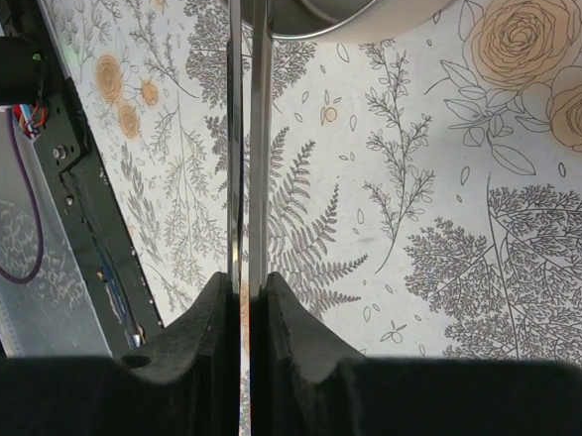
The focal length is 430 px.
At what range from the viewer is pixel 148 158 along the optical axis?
1.139ft

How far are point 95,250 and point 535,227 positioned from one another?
0.392 metres

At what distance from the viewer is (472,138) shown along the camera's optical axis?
7.96 inches

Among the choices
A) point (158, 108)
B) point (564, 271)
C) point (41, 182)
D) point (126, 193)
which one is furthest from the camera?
point (41, 182)

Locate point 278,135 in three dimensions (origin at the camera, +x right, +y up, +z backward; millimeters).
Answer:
(-9, 51, -264)

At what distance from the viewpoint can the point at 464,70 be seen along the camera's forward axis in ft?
0.647

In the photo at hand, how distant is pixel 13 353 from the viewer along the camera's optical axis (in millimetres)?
716

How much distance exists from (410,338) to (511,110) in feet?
0.422

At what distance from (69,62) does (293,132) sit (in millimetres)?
261

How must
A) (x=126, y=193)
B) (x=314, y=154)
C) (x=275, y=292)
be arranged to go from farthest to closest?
1. (x=126, y=193)
2. (x=314, y=154)
3. (x=275, y=292)

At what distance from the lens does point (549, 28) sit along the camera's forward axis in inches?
6.95

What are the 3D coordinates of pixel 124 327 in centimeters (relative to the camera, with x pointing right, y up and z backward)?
(-17.7, -11.6, -43.7)

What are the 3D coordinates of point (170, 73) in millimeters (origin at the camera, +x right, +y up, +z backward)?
(-88, 105, -306)

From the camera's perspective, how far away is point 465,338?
0.745 feet

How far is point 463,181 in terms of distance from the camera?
0.209m

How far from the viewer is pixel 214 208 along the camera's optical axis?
0.314 m

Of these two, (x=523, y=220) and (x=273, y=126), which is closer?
(x=523, y=220)

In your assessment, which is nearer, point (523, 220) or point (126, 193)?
point (523, 220)

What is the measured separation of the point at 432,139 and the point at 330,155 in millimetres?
57

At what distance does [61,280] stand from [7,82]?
247 millimetres

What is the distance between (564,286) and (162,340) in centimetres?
18.2

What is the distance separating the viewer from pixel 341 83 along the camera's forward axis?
9.14 inches

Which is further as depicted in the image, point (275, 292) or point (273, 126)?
point (273, 126)
